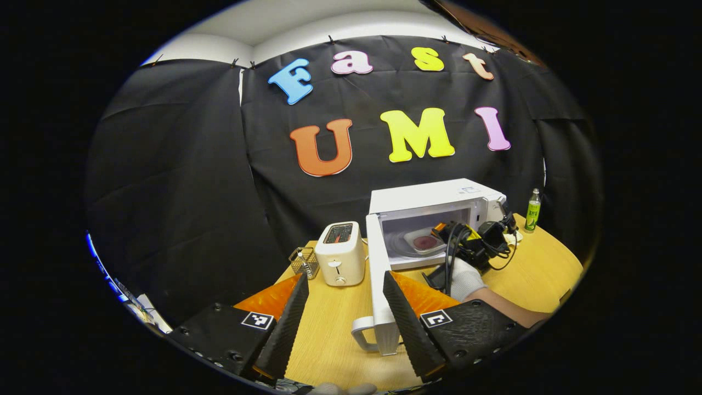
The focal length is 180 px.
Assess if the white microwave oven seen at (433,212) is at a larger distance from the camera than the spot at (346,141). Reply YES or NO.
NO.

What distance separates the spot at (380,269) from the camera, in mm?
Maybe 216 millimeters.

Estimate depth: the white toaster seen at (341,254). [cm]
Its depth is about 43.4 centimeters.

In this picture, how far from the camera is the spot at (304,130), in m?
Its depth is about 0.765 meters.

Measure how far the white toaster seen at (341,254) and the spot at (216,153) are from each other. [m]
The distance is about 0.711 meters.

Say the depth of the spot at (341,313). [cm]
36.3 centimeters.

